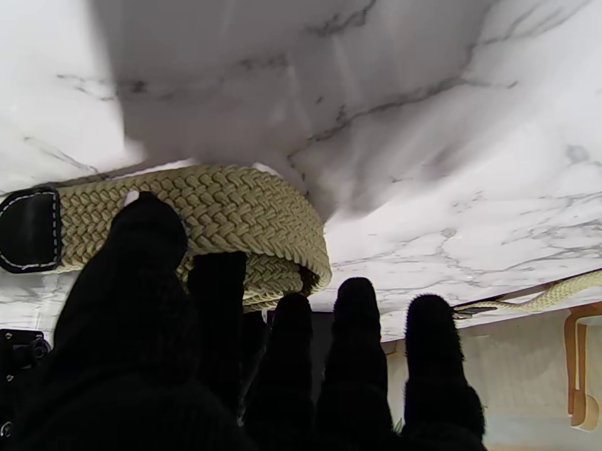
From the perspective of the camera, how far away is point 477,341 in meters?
0.631

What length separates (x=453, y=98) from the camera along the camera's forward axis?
0.105m

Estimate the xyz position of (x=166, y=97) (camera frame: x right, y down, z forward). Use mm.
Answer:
(-38, -36, 94)

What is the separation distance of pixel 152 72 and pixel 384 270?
208 mm

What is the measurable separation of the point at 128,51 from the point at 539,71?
10.7 centimetres

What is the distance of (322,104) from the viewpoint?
0.335 ft

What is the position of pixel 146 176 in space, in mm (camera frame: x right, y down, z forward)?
(-54, -17, 116)

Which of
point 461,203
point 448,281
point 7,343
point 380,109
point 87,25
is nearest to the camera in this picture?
point 87,25

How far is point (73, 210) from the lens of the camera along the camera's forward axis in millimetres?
117

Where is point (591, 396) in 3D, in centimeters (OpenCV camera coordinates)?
(39.4, 23.4, 48.7)

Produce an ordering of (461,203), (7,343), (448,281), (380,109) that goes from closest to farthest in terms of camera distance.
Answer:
(380,109) < (461,203) < (7,343) < (448,281)

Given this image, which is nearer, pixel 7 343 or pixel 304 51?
pixel 304 51

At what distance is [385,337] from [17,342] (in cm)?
56.4

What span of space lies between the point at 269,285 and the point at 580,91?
0.129 m

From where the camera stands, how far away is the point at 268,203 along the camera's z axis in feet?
0.381

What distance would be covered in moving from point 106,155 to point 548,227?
0.726 ft

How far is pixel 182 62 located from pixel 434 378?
0.395 feet

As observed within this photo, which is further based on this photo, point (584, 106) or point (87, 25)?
point (584, 106)

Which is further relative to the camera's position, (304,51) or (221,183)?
(221,183)

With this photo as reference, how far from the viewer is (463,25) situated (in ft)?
0.277

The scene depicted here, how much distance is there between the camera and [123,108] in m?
0.095

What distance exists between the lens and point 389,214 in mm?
170

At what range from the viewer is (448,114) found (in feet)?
0.363
